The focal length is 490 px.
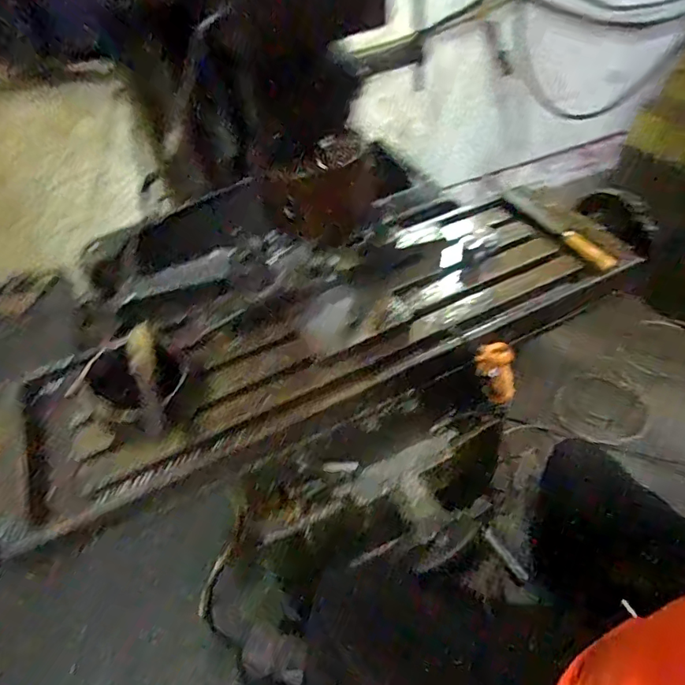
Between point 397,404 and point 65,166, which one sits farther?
point 65,166

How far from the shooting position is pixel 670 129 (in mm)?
702

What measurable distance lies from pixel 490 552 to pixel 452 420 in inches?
6.99

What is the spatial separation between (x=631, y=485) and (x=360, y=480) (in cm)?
36.2

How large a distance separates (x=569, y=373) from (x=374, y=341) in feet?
0.954

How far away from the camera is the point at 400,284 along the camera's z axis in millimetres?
636

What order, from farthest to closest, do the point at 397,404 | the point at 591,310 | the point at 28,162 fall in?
the point at 28,162 > the point at 591,310 > the point at 397,404

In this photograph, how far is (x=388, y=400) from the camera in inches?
22.85

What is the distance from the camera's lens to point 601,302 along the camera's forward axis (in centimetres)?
64.7

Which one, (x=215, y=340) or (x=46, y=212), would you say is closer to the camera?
(x=215, y=340)

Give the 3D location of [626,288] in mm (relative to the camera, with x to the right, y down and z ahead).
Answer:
(373, -70, 635)

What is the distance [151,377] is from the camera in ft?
1.731

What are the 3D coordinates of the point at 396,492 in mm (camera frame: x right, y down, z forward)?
(73, 201, 645)

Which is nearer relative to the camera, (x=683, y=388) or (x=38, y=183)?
(x=683, y=388)

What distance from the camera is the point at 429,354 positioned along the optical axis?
585mm

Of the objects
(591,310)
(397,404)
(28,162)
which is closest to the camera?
(397,404)

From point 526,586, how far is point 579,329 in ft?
1.132

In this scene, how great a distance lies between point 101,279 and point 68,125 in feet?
2.847

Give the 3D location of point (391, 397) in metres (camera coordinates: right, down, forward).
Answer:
(0.059, 0.066, 0.580)

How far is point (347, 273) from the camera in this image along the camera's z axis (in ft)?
2.063

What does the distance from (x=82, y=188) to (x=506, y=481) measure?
1.477 m

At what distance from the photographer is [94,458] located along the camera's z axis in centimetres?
51.7

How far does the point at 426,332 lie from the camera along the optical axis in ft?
1.944
